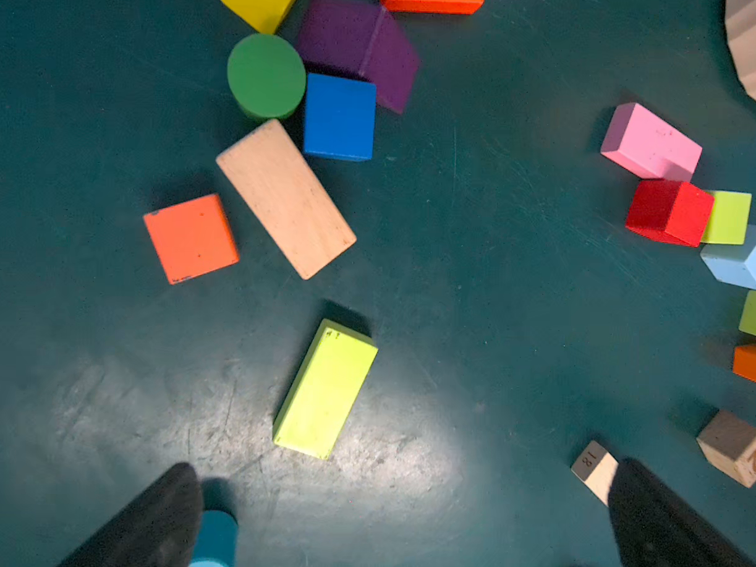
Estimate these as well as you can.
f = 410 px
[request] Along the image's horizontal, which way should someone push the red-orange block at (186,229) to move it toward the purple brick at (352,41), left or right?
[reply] Right.
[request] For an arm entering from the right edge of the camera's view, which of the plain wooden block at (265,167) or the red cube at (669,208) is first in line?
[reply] The red cube.
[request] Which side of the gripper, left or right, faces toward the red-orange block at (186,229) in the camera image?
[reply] Left.
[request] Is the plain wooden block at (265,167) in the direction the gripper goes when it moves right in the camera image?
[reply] No.
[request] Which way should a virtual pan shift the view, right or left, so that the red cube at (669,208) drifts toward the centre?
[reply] Right.
